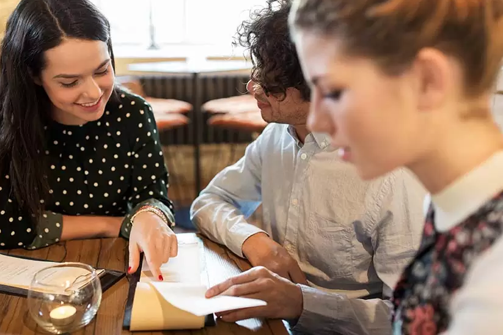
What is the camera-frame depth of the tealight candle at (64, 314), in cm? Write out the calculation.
Edge pixels: (49, 313), (75, 313)
Real span across the line of sight ≈ 4.7 cm
Span in the image = 75 − 49 = 26 px
Focal length ≈ 560 px
Distance = focal length × real span ÷ span in the image = 560 × 4.7 ÷ 26 = 101.2 cm
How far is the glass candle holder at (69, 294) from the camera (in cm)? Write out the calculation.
Edge pixels: (27, 298), (101, 298)
Real span across the line of sight ≈ 13.2 cm
Span in the image = 101 − 27 = 74 px
Distance = focal length × real span ÷ span in the image = 560 × 13.2 ÷ 74 = 99.9 cm
